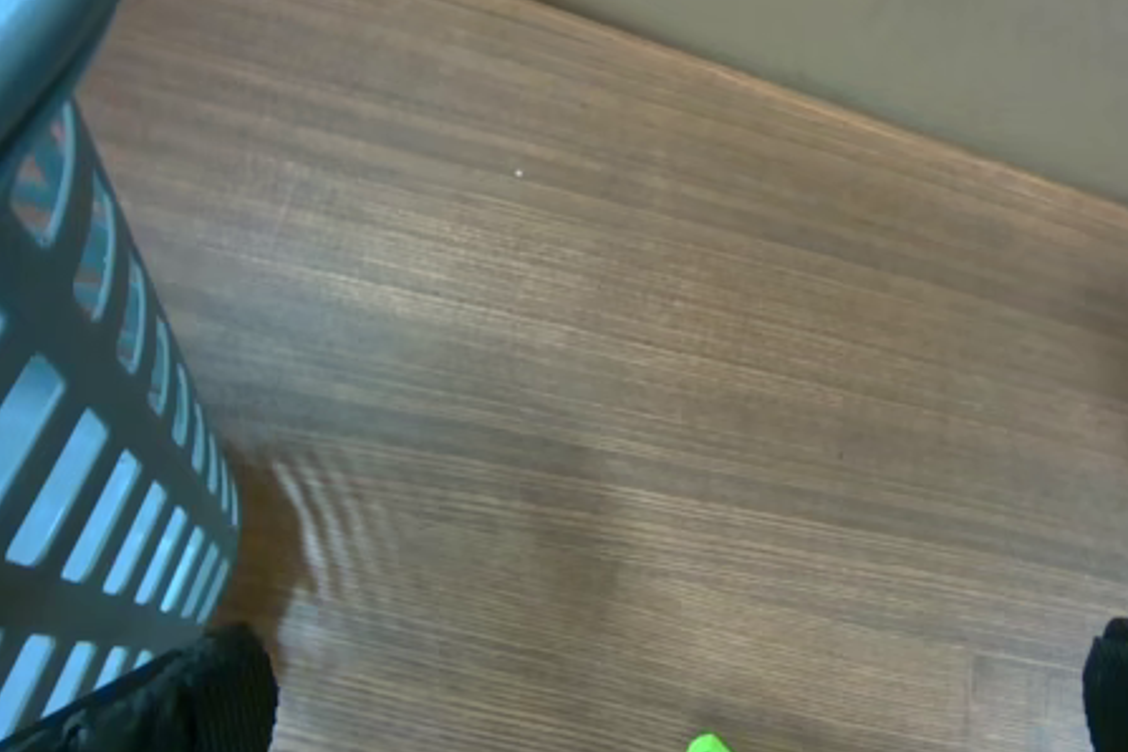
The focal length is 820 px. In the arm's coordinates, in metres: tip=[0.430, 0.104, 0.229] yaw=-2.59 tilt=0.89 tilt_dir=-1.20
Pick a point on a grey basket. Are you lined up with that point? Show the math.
Grey basket: pixel (56, 498)
Spot straight below the gripper: (537, 712)
Offset right in the picture ≈ -0.104 m
Offset up in the picture ≈ 0.032 m
Picture right, in the arm's axes = (cos(yaw), sin(yaw)) = (cos(-2.59), sin(-2.59)) = (-0.852, -0.524)
Picture up, in the arm's axes = (-sin(yaw), cos(yaw)) = (0.524, -0.852)
Move = offset right × picture right + offset up × picture up = -0.104 × (-0.852, -0.524) + 0.032 × (0.524, -0.852) = (0.105, 0.027) m
New position = tip + move = (0.430, 0.104) + (0.105, 0.027) = (0.535, 0.131) m
Length of the move = √(0.105² + 0.027²) = 0.108 m
Lined up (within 0.02 m)? 0.108 ≥ 0.02, so no
